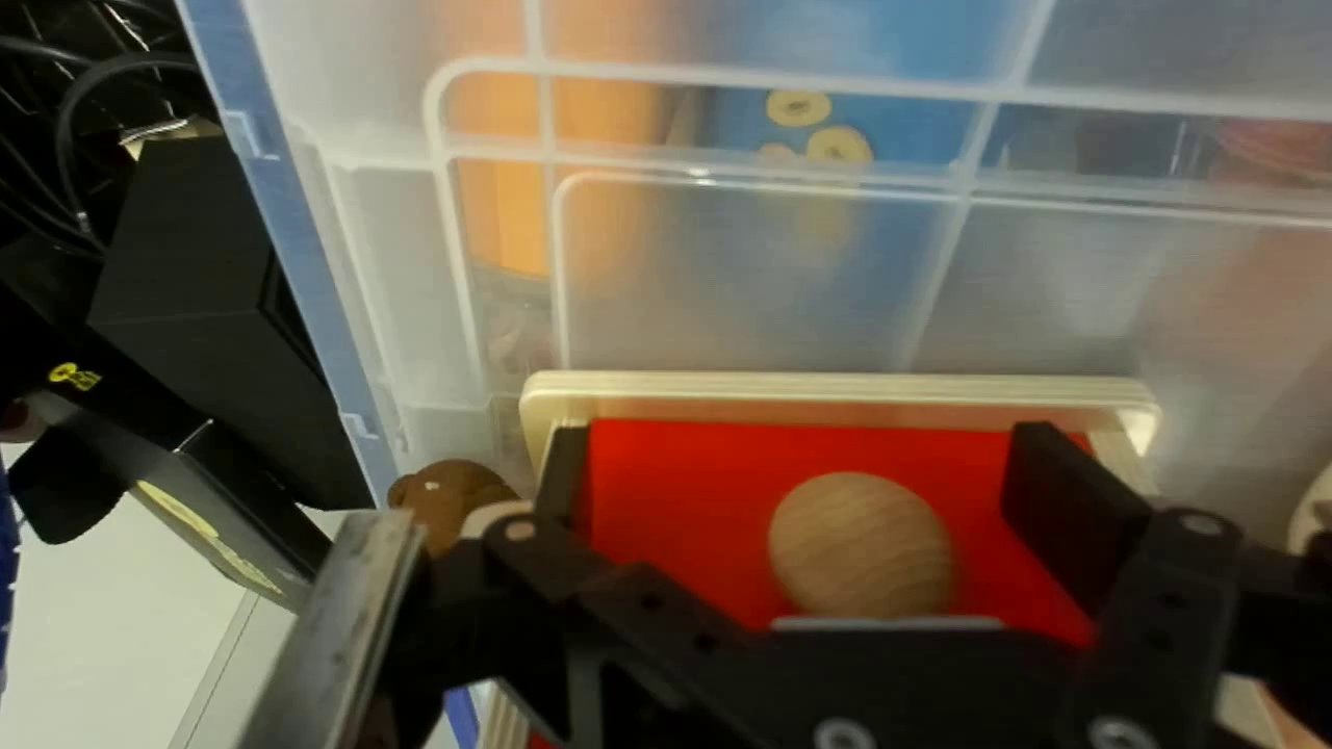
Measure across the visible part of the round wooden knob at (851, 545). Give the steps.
Actual span ≈ 3.7 cm
Edges: (767, 545), (950, 545)
Apparent span = 950 - 767 = 183 px
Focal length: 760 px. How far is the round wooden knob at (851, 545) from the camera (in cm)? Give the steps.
Distance from the camera = focal length * actual span / apparent span = 760 * 3.7 / 183 = 15.4 cm
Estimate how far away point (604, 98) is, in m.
0.144
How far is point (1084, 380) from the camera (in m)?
0.183
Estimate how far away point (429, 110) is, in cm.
14.7
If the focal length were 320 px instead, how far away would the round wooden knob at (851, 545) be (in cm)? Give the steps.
Distance from the camera = focal length * actual span / apparent span = 320 * 3.7 / 183 = 6.5 cm
